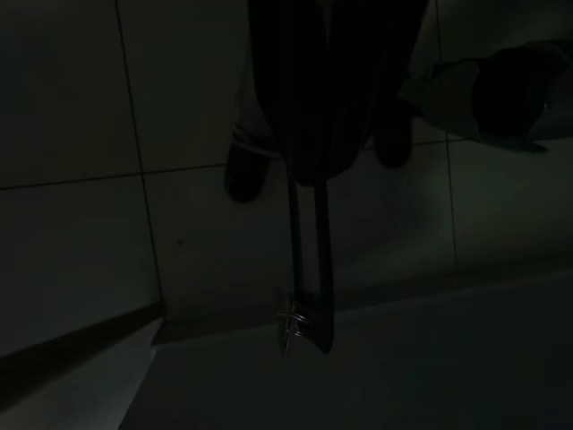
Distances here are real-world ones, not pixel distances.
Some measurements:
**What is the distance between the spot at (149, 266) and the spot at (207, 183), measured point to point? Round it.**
Roughly 7 inches in a straight line.

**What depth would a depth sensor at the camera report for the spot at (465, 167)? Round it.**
It's roughly 28 inches from the lens.

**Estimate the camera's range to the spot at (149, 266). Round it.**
Estimated at 25 inches.

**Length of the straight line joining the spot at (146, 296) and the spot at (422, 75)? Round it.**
~23 inches

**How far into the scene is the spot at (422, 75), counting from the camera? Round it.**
22 inches from the camera.

